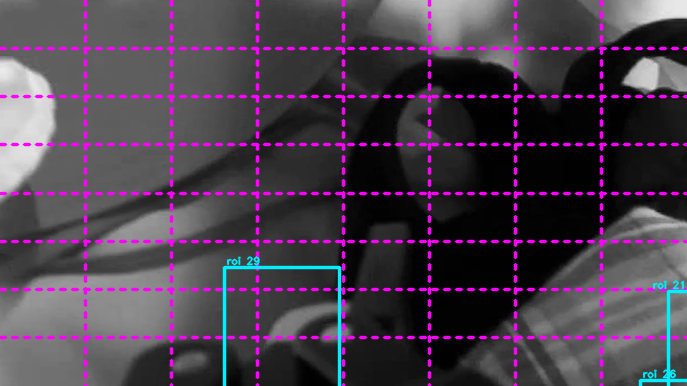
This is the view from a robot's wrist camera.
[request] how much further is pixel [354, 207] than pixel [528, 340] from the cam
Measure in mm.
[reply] 53 mm
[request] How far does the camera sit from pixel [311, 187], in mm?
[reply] 307 mm
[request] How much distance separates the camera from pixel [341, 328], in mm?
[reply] 118 mm
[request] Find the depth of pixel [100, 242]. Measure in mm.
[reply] 289 mm
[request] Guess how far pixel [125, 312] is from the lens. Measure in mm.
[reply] 290 mm
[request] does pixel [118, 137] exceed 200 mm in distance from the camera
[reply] Yes
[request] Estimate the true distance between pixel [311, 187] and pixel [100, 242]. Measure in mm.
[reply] 72 mm
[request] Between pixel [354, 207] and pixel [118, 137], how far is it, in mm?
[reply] 82 mm
